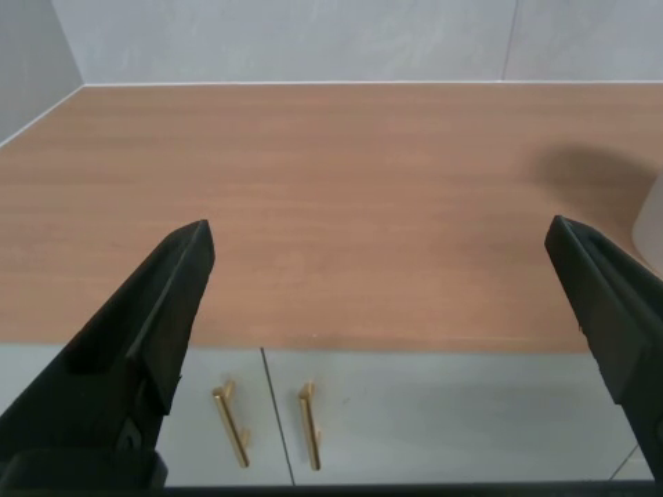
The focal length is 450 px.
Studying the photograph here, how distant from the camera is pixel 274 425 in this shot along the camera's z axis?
49.2cm

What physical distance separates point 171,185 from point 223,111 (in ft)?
0.810

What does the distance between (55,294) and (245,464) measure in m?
0.277

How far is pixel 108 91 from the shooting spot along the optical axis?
2.787 ft

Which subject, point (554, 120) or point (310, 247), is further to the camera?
point (554, 120)

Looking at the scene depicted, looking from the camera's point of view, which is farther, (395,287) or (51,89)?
(51,89)

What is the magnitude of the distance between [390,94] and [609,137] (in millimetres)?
365

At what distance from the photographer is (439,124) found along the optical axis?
698 millimetres

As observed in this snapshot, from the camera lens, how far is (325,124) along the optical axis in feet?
2.310

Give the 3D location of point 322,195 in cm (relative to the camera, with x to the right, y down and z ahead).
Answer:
(-1.0, -6.3, 53.6)

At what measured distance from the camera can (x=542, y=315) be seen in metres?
0.374

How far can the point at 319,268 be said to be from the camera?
431 millimetres

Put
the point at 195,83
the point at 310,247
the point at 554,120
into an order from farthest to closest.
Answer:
the point at 195,83 > the point at 554,120 > the point at 310,247

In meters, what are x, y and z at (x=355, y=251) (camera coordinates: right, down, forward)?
(0.025, 0.003, 0.450)

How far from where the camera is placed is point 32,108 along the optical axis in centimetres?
74.8

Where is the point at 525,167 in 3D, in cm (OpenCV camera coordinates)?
(25.7, -10.7, 58.3)

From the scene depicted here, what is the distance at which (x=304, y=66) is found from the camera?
836 millimetres

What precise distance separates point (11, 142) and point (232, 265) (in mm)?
480

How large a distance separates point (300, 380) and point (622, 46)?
0.826 metres

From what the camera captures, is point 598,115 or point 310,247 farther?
point 598,115

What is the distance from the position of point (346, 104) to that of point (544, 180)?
0.366m

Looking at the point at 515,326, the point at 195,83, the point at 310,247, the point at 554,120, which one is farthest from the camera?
the point at 195,83

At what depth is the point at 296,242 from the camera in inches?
18.32
